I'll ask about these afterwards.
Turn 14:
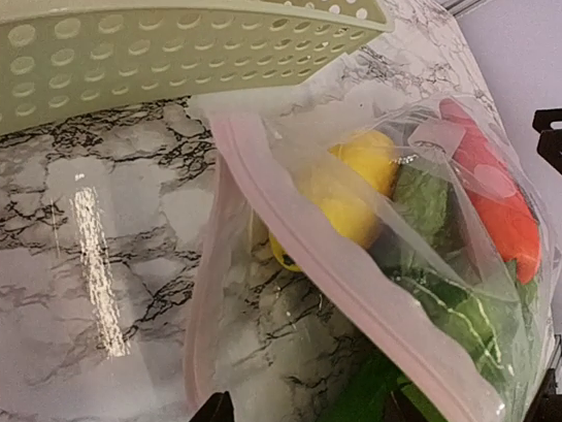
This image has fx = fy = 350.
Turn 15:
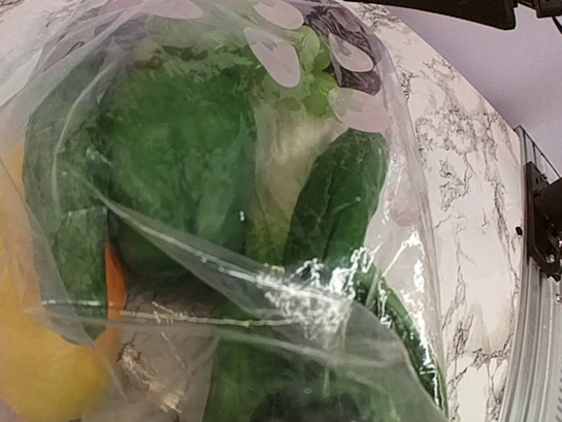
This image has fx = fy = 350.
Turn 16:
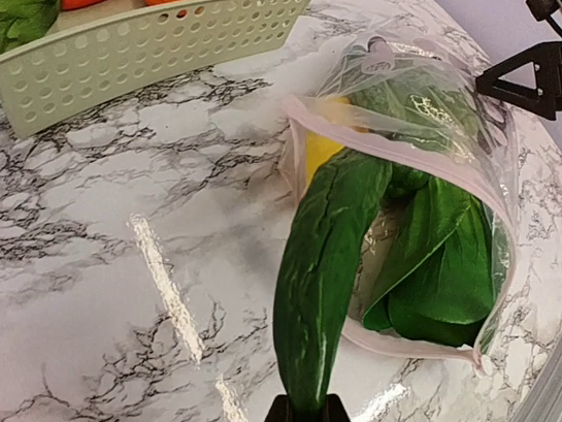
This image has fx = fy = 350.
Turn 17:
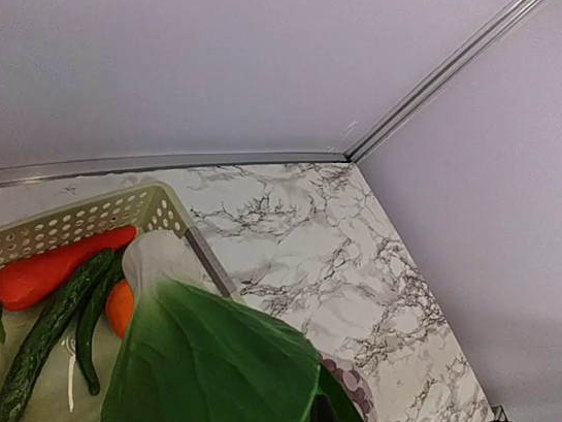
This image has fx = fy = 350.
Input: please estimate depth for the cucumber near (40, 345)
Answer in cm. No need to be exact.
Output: About 25 cm from the camera.
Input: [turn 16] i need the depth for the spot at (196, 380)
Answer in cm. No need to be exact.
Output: Roughly 18 cm.
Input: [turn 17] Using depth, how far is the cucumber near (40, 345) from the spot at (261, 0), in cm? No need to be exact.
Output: That's roughly 42 cm.
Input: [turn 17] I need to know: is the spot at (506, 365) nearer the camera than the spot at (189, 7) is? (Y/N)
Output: N
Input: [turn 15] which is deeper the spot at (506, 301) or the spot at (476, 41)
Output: The spot at (476, 41) is further away.
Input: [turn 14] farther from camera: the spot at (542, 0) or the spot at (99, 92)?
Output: It would be the spot at (542, 0).
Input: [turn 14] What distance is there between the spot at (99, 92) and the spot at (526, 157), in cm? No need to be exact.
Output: Close to 70 cm.
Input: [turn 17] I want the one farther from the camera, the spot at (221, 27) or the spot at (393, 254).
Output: The spot at (393, 254) is further away.
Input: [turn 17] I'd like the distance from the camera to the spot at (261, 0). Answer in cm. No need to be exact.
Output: It's 35 cm away.
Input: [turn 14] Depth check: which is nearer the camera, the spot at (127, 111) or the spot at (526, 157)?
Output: The spot at (127, 111) is in front.
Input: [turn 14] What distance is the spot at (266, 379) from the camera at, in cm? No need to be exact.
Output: I'd estimate 17 cm.
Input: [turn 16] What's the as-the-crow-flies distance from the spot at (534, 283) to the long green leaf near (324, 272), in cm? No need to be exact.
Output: I'd say 35 cm.
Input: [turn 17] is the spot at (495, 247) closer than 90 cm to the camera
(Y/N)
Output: Y
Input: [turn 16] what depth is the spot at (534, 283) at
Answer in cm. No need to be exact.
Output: Around 31 cm.
